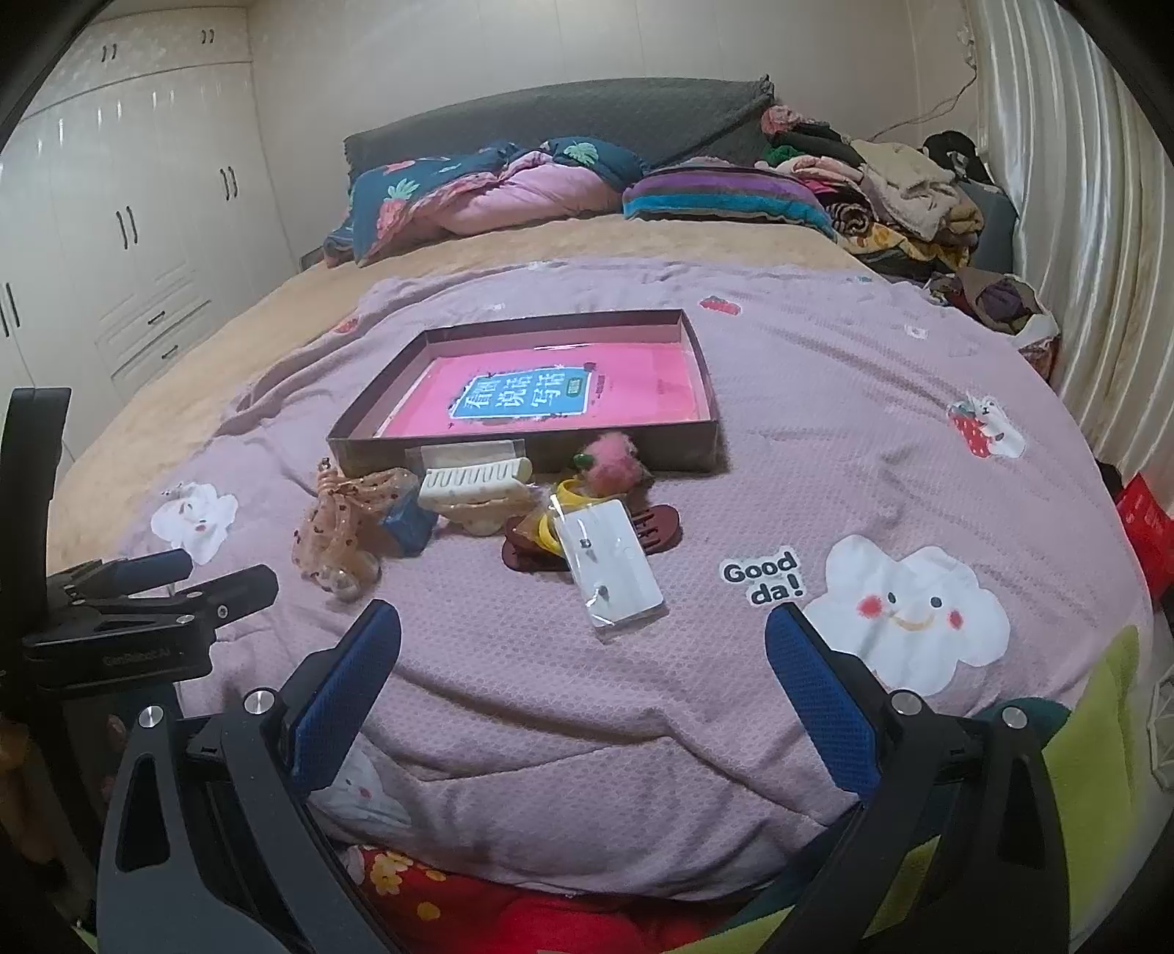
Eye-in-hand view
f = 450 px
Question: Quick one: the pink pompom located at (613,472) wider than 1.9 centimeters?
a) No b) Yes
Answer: b)

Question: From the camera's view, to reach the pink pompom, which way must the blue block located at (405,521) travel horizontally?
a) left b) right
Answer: b)

